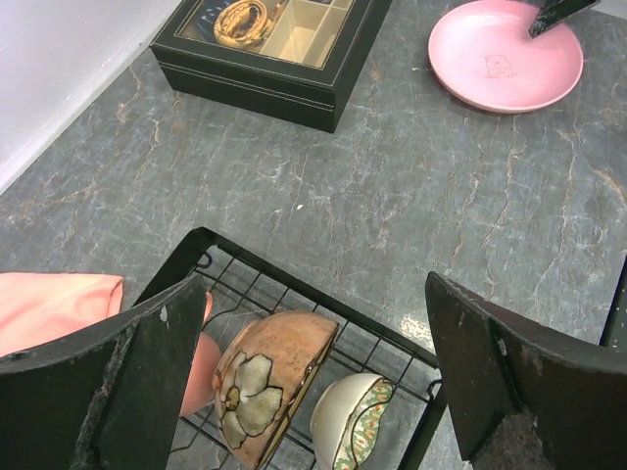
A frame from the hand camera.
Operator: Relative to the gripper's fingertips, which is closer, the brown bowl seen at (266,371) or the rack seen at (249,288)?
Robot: The brown bowl
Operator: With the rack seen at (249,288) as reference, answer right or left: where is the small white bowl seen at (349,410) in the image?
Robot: Right
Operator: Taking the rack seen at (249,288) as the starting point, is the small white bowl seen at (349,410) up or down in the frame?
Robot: Down
